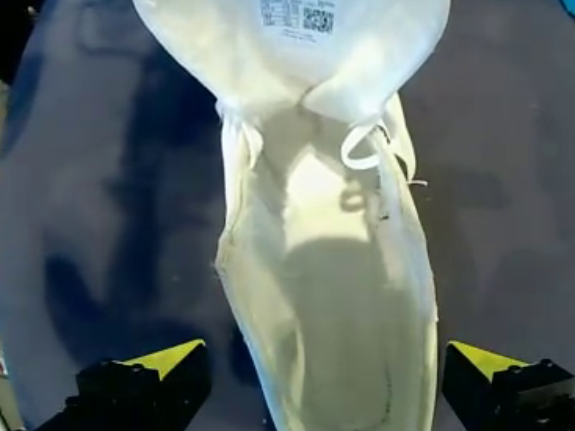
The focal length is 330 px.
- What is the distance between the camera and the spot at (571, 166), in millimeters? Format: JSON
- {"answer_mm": 184}
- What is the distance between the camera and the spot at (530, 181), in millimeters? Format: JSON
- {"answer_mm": 189}
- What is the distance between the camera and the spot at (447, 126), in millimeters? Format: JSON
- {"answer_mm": 203}
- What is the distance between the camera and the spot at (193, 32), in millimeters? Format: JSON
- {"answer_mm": 81}
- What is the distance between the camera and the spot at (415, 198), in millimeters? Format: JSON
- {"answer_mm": 201}
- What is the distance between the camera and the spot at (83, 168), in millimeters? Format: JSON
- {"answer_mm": 245}
